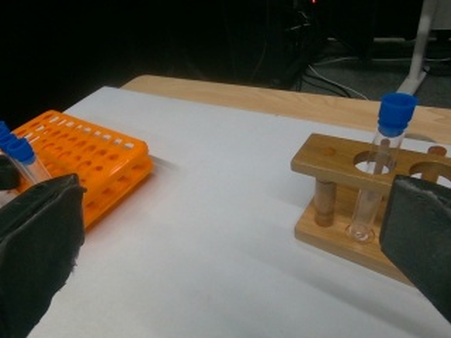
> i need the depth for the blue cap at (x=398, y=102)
0.16 m or so.
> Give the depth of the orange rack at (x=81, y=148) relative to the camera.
The depth is 0.36 m.
